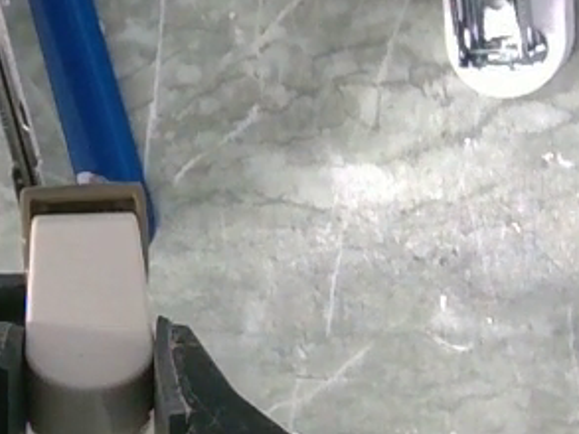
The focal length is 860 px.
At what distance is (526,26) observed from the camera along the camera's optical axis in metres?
0.203

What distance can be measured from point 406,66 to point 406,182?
0.033 meters

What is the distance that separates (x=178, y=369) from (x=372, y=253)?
0.156 metres

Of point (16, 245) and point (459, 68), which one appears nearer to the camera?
point (459, 68)

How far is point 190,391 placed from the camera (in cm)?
10.2

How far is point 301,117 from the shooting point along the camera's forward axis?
0.843 feet

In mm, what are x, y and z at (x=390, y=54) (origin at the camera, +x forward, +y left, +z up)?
(237, -25, 43)

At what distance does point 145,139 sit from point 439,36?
0.109 meters

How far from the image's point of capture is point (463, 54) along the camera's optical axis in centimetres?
21.0

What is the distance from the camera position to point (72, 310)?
0.132 meters

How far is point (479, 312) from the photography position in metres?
0.251

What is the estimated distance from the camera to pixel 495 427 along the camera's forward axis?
0.856 ft

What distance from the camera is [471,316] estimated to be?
252mm

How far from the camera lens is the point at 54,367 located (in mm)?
130

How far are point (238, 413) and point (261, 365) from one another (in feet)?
0.680

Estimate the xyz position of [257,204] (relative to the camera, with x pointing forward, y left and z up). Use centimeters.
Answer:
(27.7, 1.1, 0.4)

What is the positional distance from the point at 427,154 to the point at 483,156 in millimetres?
15

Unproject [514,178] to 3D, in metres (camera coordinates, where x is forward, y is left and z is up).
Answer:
(0.232, -0.055, 0.010)
